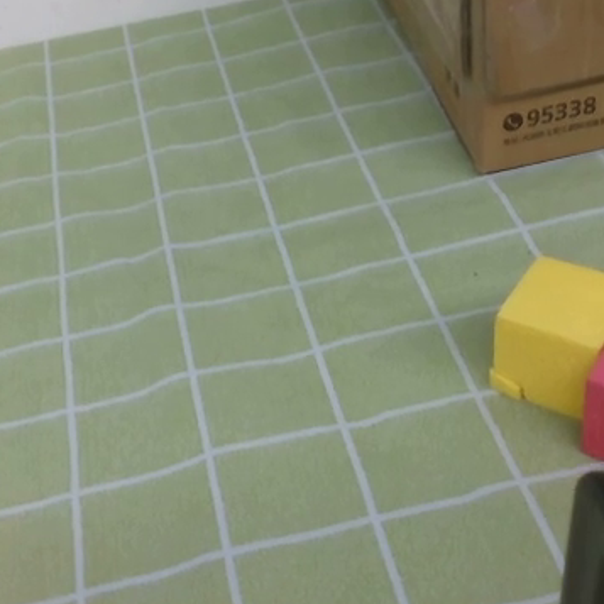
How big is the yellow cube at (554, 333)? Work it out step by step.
Actual size ≈ 4.9 cm
Opposite edges: (524, 397), (586, 268)
Apparent size = √((586 - 524)² + (397 - 268)²) = 143 px
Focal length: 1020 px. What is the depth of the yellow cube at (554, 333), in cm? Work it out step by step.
Distance = focal length × actual size / apparent size = 1020 × 4.9 / 143 = 35.0 cm
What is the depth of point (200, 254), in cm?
45.0
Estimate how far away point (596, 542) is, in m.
0.101
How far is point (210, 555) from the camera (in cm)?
32.9
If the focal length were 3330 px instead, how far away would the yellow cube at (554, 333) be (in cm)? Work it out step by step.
Distance = focal length × actual size / apparent size = 3330 × 4.9 / 143 = 114.1 cm
